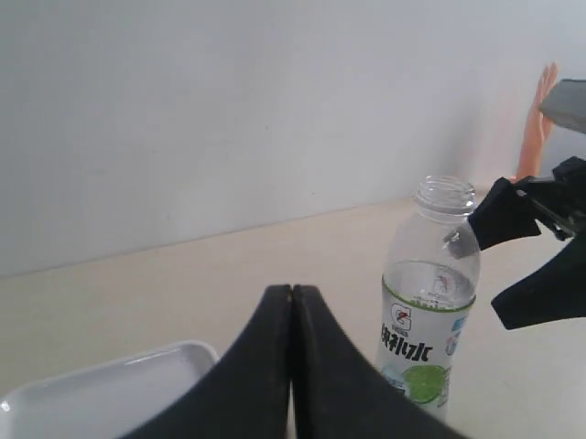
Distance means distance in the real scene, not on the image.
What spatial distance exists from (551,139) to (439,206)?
0.837 m

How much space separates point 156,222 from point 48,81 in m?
0.228

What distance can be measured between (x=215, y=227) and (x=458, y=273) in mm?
449

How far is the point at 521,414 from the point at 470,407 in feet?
0.149

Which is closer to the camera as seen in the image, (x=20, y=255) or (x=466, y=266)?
(x=466, y=266)

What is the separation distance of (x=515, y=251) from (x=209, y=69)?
531mm

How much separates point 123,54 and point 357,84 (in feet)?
1.189

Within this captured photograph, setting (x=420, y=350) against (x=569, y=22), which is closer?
(x=420, y=350)

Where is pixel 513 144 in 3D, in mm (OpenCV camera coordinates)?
(498, -122, 1021)

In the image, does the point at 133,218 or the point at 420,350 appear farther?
the point at 133,218

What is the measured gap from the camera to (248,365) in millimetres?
78

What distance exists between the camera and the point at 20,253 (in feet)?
1.868

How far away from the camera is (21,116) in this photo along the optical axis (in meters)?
0.511

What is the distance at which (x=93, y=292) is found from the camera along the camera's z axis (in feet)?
1.751

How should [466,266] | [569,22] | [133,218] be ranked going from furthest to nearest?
1. [569,22]
2. [133,218]
3. [466,266]

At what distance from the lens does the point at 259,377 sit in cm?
7.5

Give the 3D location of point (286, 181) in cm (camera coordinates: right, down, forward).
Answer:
(-0.9, -2.9, 73.6)

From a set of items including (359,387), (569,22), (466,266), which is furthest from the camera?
(569,22)

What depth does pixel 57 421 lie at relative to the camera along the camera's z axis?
37.0 cm

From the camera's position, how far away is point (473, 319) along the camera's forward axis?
1.760 ft

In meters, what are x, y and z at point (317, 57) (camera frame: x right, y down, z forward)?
(0.039, -0.212, 0.673)

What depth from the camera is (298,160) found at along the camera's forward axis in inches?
28.87

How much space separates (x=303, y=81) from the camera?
67.9 centimetres
